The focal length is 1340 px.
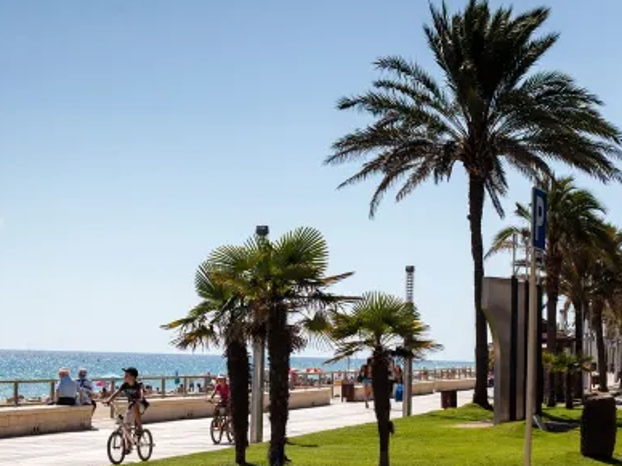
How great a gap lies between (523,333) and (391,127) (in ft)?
27.9

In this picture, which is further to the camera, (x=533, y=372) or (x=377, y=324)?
(x=377, y=324)

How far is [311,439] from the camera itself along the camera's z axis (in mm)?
26926

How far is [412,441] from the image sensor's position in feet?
88.0

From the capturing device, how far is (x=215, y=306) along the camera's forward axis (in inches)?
768

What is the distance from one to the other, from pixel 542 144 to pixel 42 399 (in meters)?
14.8

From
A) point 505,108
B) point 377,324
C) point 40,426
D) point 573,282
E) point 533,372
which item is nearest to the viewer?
point 533,372

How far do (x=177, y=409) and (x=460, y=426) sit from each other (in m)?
10.2

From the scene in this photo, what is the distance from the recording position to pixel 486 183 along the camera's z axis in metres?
38.5

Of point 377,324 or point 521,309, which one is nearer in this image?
point 377,324

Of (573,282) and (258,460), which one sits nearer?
(258,460)

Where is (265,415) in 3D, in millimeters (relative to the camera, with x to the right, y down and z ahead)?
(-1339, 5368, 39126)

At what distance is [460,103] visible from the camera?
36.5 meters

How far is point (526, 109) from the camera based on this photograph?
35.6 meters

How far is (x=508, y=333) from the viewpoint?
98.3 ft

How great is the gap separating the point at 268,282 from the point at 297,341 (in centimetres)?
93

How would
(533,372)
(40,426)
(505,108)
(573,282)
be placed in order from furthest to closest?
1. (573,282)
2. (505,108)
3. (40,426)
4. (533,372)

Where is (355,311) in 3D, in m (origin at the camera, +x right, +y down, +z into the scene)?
(0.60, 1.08, 18.38)

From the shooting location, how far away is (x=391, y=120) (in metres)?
37.3

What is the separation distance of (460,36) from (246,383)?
19.4 metres

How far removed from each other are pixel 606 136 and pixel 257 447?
15990 mm

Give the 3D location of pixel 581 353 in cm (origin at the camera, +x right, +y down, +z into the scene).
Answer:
(1049, 468, 5234)

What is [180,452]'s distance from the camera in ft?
80.2
